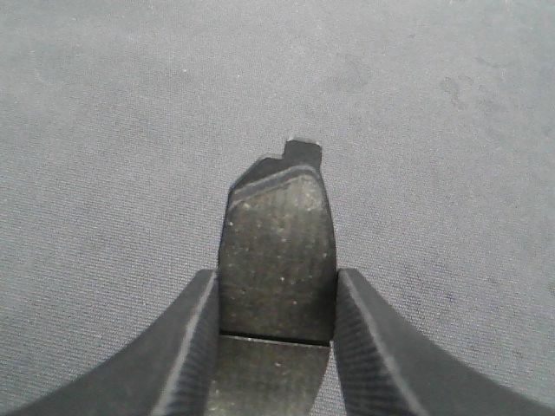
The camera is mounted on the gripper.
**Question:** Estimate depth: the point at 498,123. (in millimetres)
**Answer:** approx. 426 mm

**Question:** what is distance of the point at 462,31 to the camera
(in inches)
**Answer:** approx. 19.8 in

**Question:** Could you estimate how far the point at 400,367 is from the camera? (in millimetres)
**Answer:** approx. 73 mm

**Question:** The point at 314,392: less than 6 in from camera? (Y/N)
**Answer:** Y

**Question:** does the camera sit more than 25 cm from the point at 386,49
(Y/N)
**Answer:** Y

